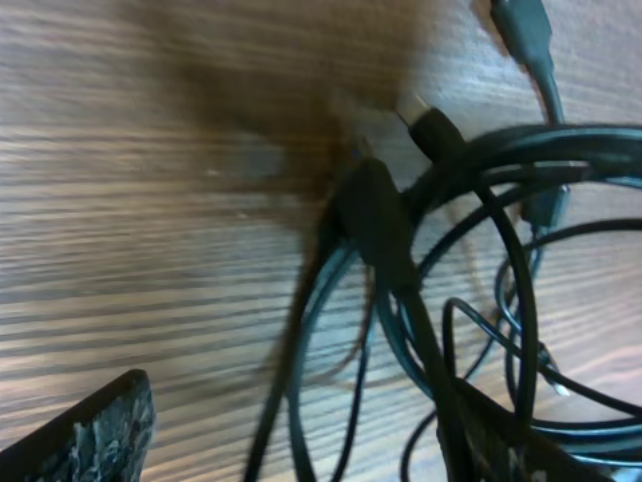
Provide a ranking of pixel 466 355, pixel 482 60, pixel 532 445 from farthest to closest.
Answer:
pixel 466 355
pixel 482 60
pixel 532 445

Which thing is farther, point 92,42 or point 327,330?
point 327,330

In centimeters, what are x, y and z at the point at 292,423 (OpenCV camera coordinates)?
(-1.1, 6.9, 16.3)

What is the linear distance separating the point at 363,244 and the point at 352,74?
4.5cm

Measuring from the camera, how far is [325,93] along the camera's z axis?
0.374 ft

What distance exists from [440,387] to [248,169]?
0.227ft

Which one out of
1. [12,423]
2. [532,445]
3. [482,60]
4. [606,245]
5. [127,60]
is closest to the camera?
[532,445]

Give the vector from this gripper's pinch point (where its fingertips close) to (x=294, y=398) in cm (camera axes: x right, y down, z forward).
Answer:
(-0.4, 2.3, 6.3)

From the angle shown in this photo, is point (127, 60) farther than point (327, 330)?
No

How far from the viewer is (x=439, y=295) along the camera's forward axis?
0.590 ft

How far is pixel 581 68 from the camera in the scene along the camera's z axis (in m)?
0.163

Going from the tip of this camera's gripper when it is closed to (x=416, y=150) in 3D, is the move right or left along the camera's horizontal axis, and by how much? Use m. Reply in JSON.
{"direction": "right", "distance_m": 0.035}

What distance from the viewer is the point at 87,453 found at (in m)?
0.066

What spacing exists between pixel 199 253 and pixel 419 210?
0.062 meters

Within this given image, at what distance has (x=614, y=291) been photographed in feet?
0.890

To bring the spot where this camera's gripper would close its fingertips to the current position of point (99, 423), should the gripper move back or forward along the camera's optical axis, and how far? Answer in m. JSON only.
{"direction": "back", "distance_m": 0.026}

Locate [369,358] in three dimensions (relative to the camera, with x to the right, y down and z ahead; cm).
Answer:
(1.9, 4.7, 17.5)

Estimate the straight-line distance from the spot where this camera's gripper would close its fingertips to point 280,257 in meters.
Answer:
0.046

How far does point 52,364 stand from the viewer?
108 millimetres

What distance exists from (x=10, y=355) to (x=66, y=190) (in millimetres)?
44

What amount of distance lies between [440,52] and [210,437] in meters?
0.145

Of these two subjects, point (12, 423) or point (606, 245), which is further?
point (606, 245)

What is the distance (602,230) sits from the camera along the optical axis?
0.746 ft

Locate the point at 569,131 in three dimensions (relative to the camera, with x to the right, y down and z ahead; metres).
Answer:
(0.063, -0.028, 0.112)

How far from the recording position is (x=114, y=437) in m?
0.075

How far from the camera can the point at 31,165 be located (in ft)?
0.284

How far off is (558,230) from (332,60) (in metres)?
0.146
